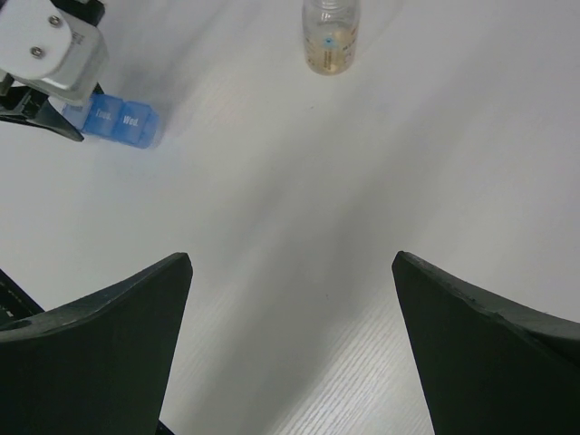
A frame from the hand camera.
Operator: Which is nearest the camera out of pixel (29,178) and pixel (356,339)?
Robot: pixel (356,339)
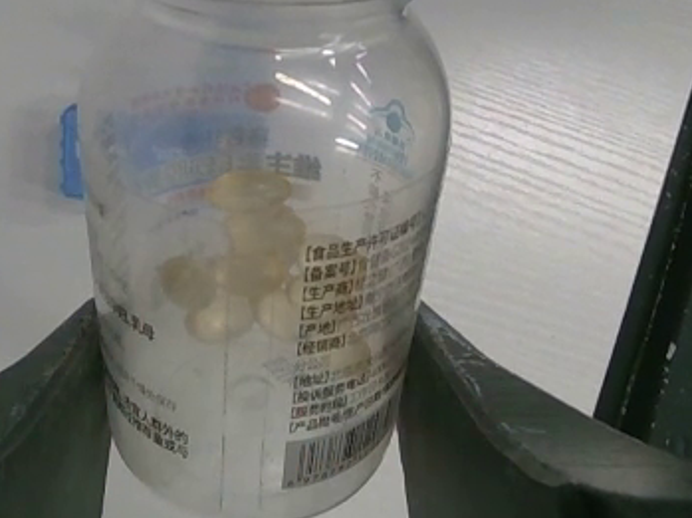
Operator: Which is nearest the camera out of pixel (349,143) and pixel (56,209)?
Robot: pixel (349,143)
